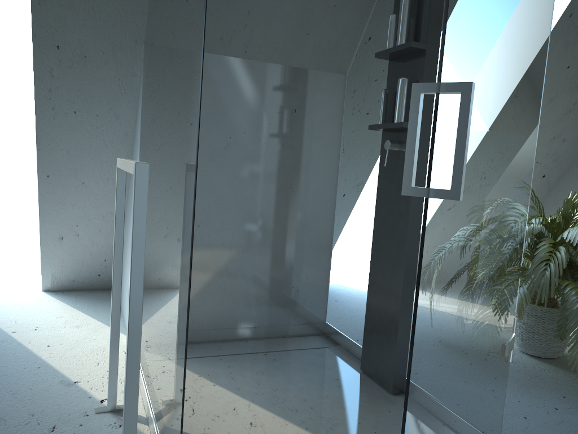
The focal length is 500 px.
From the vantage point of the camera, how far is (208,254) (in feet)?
7.91

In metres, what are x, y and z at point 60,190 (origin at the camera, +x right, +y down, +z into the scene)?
(-1.19, -0.14, 2.60)

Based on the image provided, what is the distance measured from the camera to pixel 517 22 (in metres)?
1.01

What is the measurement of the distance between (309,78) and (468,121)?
1952 mm

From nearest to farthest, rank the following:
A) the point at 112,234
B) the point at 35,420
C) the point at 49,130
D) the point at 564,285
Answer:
the point at 35,420 → the point at 564,285 → the point at 49,130 → the point at 112,234

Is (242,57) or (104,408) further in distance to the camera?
(242,57)

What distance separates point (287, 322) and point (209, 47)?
55.6 inches

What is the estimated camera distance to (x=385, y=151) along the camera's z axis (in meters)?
2.11

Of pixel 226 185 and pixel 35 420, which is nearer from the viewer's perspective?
pixel 35 420

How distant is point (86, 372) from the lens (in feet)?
6.58

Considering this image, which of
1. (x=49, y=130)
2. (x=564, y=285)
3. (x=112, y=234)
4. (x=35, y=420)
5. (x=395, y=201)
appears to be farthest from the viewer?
(x=112, y=234)

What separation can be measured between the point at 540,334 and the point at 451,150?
2.19 m

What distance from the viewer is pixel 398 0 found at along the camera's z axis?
205cm

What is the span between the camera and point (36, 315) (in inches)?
104

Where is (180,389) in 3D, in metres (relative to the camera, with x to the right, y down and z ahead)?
(-0.26, 0.41, 1.20)

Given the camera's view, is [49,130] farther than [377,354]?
Yes

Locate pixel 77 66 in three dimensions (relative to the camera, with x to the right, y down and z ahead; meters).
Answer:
(-0.92, -0.65, 2.18)

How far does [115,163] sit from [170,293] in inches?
56.0

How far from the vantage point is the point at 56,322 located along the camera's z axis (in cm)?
255

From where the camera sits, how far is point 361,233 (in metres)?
2.39

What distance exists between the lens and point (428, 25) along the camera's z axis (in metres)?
1.87

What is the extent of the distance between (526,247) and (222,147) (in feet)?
5.08

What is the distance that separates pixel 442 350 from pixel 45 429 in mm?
1347
